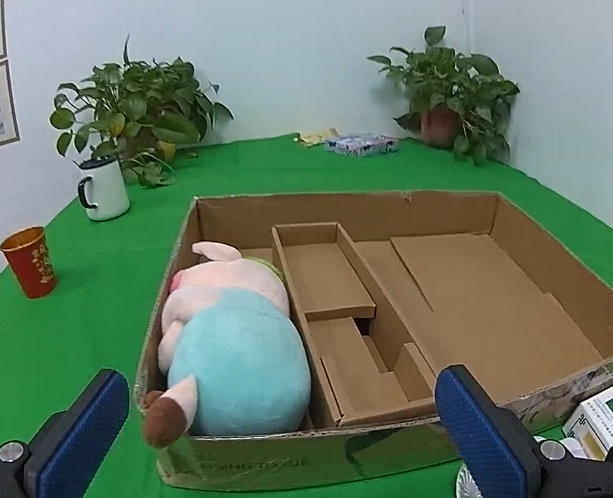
Camera-to-point at (38, 235) range? Reply in plain English.
0.492 m or so.
What's nearer the camera in this picture, the point at (238, 187) or the point at (34, 170)? Reply in plain English.
The point at (238, 187), I think.
Guess how far the point at (405, 375) is from the lens. Reply in plain English.
0.283 m.
What is the distance between the point at (405, 375) and the point at (508, 492), measured point to point? Reply in plain English.
Just about 0.225 m.
Please tell me the depth of the point at (508, 492) as seen from the camera. Reply in plain English.
About 0.065 m.
Which object has the greater depth, the point at (471, 82) or the point at (440, 337)? Reply in plain English.
The point at (471, 82) is further away.
Can you estimate how far the point at (471, 82) is from the point at (238, 187)? Reply in plain English.
0.822 m
